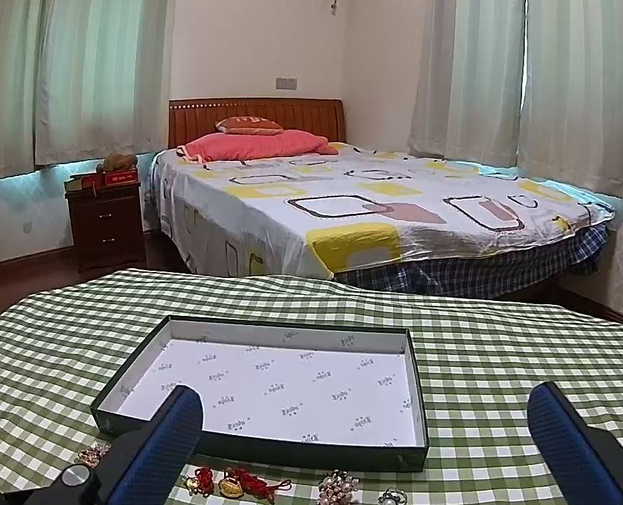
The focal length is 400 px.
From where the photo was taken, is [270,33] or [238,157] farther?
[270,33]

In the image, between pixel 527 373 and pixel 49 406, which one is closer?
pixel 49 406

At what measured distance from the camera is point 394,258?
2.824ft

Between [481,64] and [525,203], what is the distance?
3.177 ft

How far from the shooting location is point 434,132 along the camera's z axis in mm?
2207

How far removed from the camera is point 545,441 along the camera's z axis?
86 millimetres

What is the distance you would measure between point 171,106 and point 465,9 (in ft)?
6.241

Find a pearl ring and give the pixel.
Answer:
(392, 500)

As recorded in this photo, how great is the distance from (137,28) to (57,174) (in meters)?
1.057

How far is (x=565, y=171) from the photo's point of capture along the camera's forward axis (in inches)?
59.71

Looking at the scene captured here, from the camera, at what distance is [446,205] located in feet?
3.759

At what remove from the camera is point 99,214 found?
211.1cm

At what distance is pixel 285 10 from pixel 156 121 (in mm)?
1310

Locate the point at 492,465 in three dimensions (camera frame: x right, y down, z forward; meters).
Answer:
(0.165, 0.199, 0.309)

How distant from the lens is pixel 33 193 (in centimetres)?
214.3

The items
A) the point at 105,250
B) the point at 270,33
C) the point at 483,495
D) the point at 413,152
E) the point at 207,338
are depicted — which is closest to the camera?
the point at 483,495

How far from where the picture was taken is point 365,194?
1.179 meters

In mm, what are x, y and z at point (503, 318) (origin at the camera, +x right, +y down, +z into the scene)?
(303, 103, 580)
